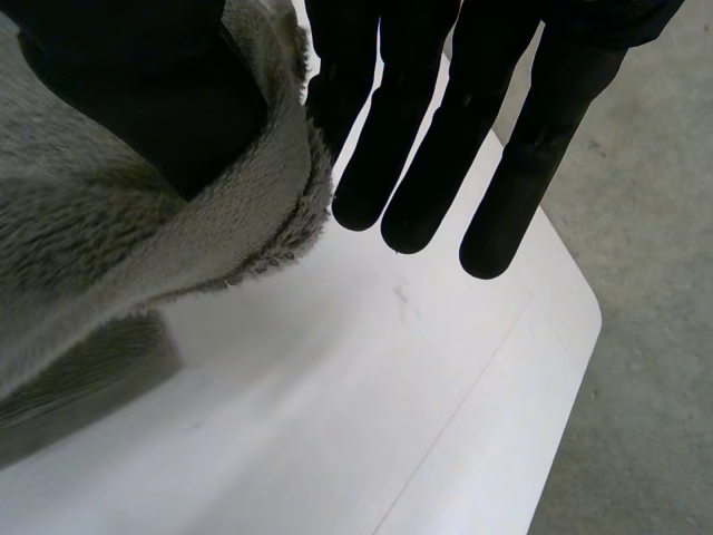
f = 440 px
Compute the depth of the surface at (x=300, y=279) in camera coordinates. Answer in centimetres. Approximately 33.5 centimetres.
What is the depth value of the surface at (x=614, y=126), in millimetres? 576 millimetres from the camera.
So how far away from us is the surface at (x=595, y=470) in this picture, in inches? It's roughly 32.4 inches from the lens.
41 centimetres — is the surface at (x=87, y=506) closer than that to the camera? yes
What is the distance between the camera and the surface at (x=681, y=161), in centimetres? 54.9 centimetres, roughly.
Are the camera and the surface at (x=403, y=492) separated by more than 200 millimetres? yes
